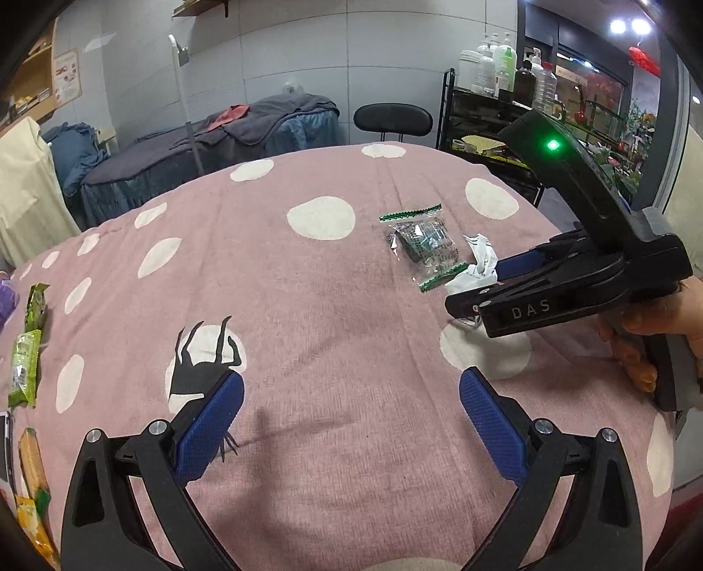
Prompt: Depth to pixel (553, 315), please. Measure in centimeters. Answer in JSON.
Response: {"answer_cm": 10.2}

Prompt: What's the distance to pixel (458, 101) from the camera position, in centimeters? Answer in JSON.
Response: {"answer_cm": 56.2}

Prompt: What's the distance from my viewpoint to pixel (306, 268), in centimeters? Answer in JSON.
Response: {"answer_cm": 21.9}

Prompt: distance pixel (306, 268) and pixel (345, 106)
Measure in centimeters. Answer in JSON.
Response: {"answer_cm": 120.3}

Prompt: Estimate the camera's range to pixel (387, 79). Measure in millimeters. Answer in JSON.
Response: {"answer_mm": 902}

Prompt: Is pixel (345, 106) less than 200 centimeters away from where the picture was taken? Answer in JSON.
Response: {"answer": true}

